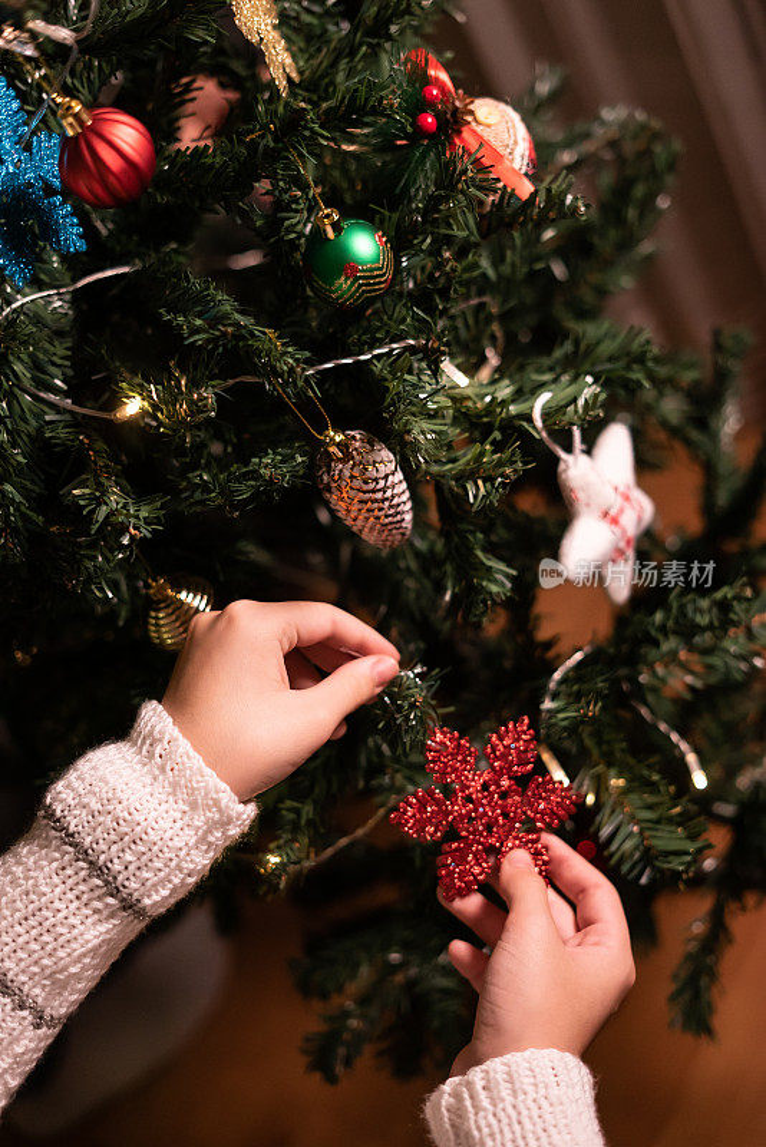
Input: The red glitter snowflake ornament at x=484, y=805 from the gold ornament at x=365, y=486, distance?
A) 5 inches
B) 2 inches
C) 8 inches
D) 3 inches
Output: C
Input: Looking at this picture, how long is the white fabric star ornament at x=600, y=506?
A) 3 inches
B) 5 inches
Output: B
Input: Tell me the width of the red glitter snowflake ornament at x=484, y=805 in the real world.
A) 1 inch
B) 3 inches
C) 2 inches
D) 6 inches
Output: B
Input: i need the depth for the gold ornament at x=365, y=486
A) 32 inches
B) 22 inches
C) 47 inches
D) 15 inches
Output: B
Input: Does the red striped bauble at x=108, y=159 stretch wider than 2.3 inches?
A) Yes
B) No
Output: B
